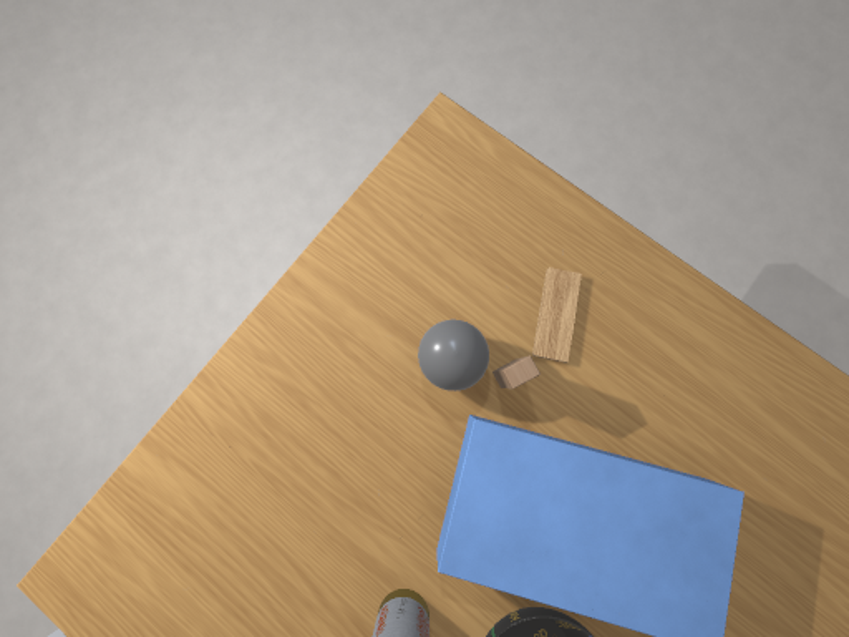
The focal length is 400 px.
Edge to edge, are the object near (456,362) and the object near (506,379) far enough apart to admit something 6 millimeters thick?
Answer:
yes
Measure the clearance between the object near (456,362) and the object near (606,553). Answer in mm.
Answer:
approximately 26 millimeters
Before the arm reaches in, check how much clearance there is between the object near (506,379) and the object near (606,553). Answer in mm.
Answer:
approximately 33 millimeters
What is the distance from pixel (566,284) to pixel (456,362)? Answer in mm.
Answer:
approximately 153 millimeters
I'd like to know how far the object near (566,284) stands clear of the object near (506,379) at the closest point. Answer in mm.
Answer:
approximately 17 millimeters
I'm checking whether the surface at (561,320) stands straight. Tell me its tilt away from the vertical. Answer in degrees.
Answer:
approximately 90°
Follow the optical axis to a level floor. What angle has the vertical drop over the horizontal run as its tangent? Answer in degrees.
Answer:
approximately 81°
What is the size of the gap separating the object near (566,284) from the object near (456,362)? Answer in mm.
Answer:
approximately 52 millimeters
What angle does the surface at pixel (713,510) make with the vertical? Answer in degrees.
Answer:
approximately 90°
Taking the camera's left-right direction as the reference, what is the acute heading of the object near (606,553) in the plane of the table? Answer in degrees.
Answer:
approximately 15°
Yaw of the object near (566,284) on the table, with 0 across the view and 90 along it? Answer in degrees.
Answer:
approximately 78°
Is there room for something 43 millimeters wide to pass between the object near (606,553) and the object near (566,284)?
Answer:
yes
